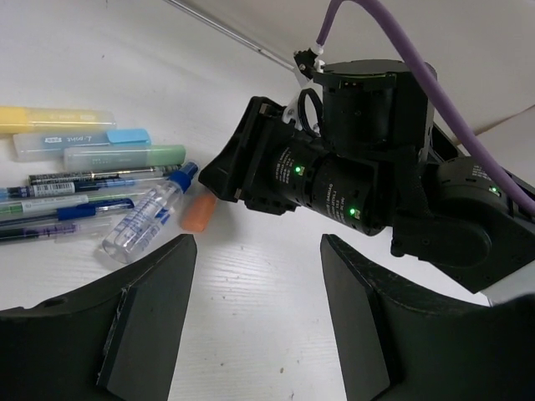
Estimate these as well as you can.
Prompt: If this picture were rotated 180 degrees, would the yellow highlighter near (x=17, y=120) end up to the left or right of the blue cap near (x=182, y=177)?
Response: right

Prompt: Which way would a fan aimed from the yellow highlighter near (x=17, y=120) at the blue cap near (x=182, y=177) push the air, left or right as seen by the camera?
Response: right

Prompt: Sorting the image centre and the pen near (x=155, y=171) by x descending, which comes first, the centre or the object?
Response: the centre

